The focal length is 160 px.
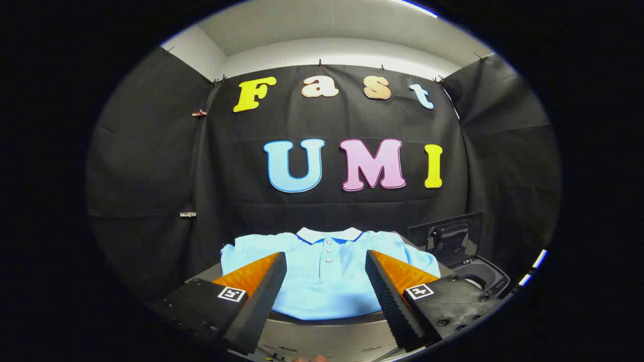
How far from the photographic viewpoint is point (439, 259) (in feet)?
1.29

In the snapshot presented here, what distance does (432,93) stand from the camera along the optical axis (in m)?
0.88

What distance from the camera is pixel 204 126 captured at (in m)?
0.76

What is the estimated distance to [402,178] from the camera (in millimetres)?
854

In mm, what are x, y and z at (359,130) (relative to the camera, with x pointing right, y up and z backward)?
(189, 360, -848)

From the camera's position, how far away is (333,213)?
33.03 inches

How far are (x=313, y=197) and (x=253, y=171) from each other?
0.35 meters

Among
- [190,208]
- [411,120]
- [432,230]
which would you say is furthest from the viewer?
[411,120]

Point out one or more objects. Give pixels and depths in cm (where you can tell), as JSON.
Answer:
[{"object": "washing machine", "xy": [478, 274]}, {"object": "light blue polo shirt", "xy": [327, 276], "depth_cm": 20.2}]

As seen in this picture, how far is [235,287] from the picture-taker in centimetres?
7.2

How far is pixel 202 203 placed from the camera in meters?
0.75

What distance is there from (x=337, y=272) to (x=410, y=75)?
1504 millimetres

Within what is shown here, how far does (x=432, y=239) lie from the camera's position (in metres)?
0.42

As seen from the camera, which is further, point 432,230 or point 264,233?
point 264,233

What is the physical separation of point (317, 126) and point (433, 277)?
0.89 meters

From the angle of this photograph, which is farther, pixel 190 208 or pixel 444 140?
pixel 444 140

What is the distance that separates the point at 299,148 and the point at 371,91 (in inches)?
25.22

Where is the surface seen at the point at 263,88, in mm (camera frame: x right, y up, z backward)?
(-385, 714, -804)
